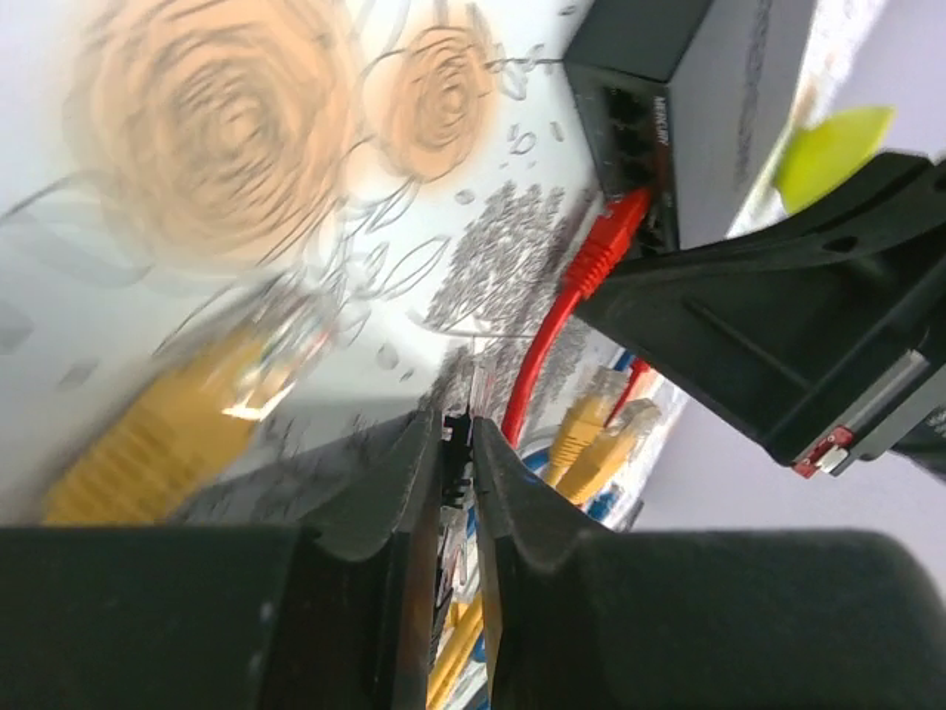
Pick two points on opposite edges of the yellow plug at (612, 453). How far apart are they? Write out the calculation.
Physical span ~ 1.1 cm
Opposite edges: (597, 438), (622, 463)
Span in the image = sqrt((622 - 597)**2 + (463 - 438)**2) = 35 px
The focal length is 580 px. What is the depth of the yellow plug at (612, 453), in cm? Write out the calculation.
Depth = focal length * physical span / span in the image = 580 * 1.1 / 35 = 18.2 cm
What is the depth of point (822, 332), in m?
0.18
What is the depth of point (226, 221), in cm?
7.8
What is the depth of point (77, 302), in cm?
6.6
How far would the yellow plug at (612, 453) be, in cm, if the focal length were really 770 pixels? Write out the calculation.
Depth = focal length * physical span / span in the image = 770 * 1.1 / 35 = 24.2 cm
